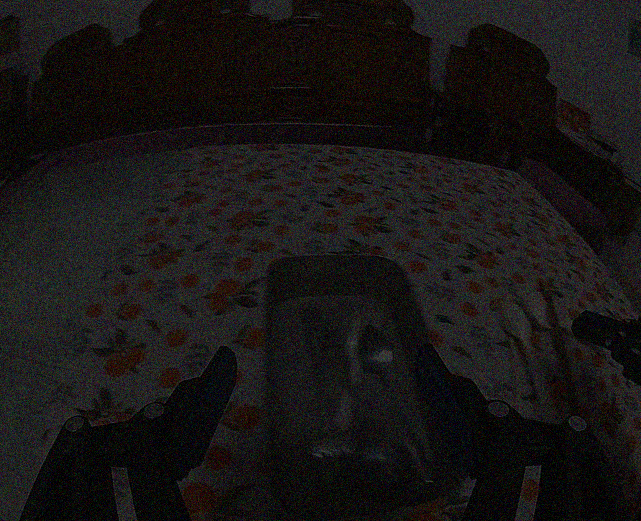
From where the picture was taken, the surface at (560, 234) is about 18.1 inches away.
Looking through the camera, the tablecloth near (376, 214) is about 16.9 inches away.
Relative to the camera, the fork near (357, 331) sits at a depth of 10.0 inches.
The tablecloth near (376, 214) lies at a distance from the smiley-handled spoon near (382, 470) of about 13.3 inches.
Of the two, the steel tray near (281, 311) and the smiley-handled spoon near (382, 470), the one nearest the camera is the smiley-handled spoon.
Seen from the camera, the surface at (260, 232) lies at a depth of 14.9 inches.
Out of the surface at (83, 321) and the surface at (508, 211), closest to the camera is the surface at (83, 321).
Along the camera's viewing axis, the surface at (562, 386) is 8.7 inches out.
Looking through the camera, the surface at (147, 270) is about 12.3 inches away.
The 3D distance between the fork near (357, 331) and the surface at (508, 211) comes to 17.3 inches.
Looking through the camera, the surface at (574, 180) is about 41.4 inches away.
